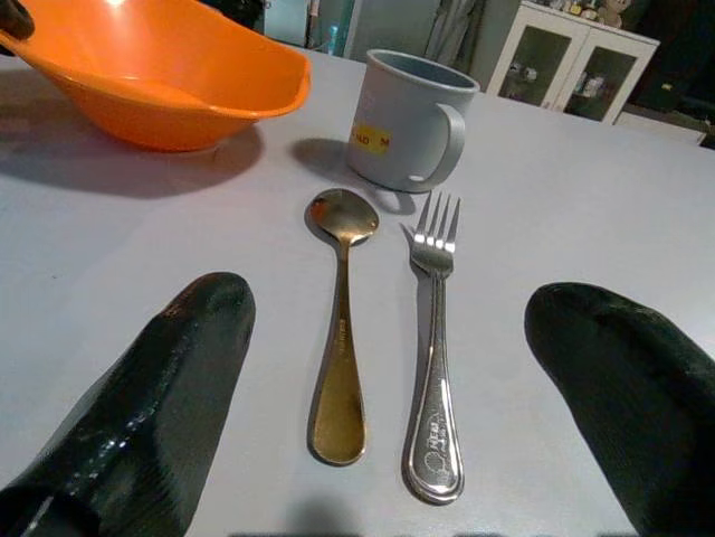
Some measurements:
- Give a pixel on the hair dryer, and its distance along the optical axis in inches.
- No hair dryer in view, so I can't say.
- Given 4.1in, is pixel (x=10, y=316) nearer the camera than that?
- No
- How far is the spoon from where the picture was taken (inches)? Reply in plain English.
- Close to 7.3in.
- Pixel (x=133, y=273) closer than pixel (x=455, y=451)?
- No
